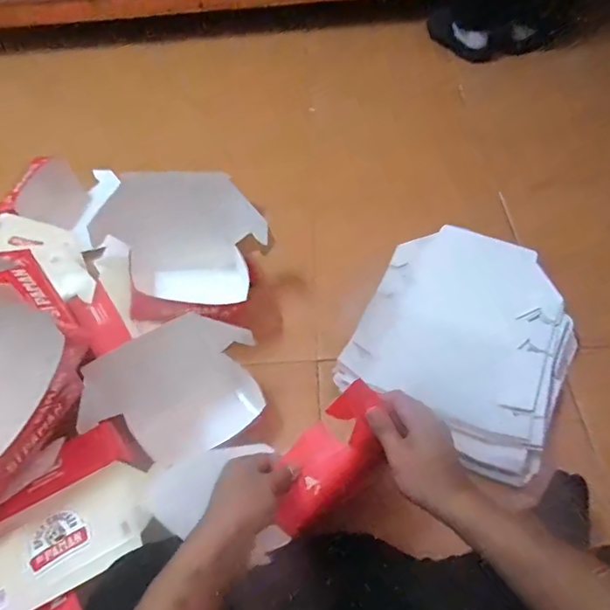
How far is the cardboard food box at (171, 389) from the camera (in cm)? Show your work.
Edges: (80, 401), (265, 401)
Real span ≈ 28.5 cm
Apparent span = 265 − 80 = 185 px
Focal length ≈ 500 px
Distance from the camera = focal length × real span ÷ apparent span = 500 × 28.5 ÷ 185 = 77.0 cm
